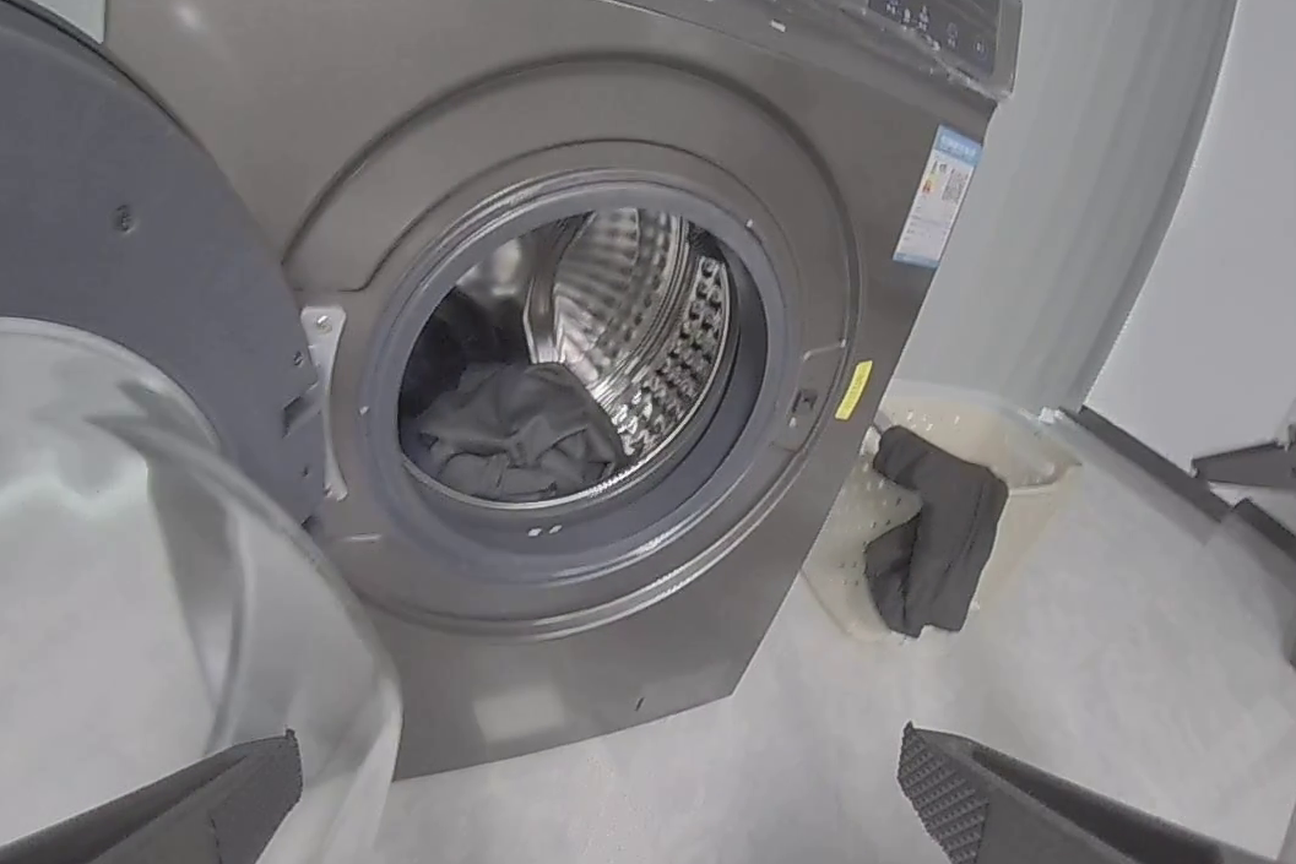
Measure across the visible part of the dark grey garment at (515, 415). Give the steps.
Physical size ≈ 13.7 cm
Edge pixels: (515, 364), (515, 500)
Apparent size = 500 − 364 = 136 px
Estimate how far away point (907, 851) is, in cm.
63.6
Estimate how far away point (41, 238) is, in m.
0.132
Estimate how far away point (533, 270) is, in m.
0.676
